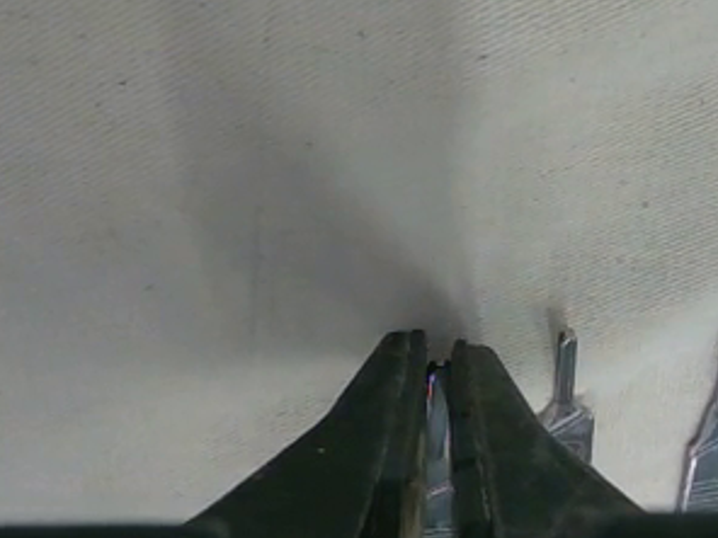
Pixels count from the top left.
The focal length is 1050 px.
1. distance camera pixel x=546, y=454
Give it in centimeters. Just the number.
9.7
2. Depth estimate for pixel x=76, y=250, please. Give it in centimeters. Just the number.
13.4
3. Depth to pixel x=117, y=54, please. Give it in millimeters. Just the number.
116
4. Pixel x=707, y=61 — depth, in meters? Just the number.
0.121
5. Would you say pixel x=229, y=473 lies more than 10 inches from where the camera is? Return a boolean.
False
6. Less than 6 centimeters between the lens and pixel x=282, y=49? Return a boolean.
False
